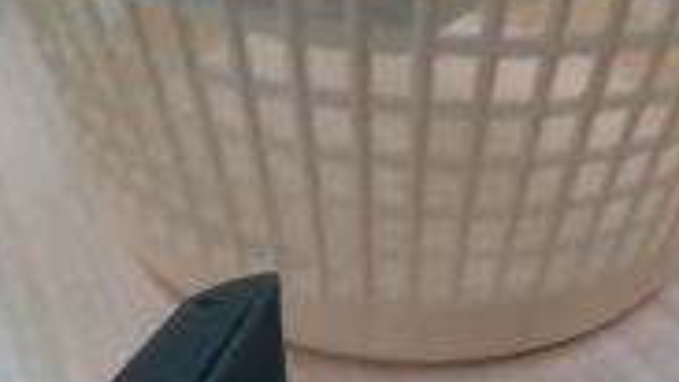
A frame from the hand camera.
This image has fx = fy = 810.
At what distance from the camera does pixel (217, 153) appear? A rough figure will do.
17 cm
From the camera, how far is pixel (213, 209)? A rough figure will do.
18 cm
Now find how far pixel (332, 257) is from pixel (550, 76). A rough figure will do.
6 cm
More than 40 cm between the camera and pixel (654, 228)?
No
Depth to pixel (35, 369), please. A rough figure will do.
20 cm
How far is pixel (332, 257) from me, looking through this camera? A rough figure will do.
18 cm
Report the depth value at pixel (550, 76). A rough figure will do.
15 cm
